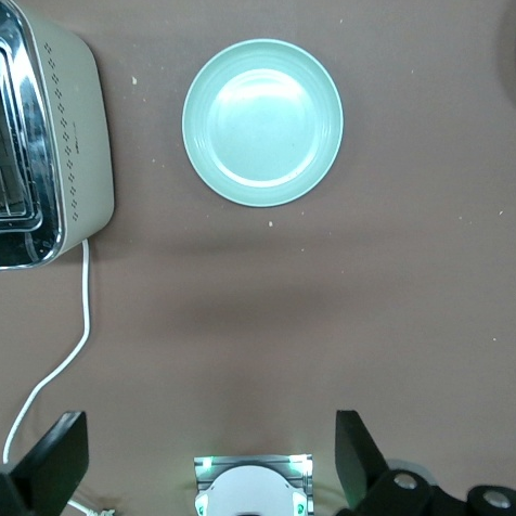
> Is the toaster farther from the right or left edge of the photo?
right
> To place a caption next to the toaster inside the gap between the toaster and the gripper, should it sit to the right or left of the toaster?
right
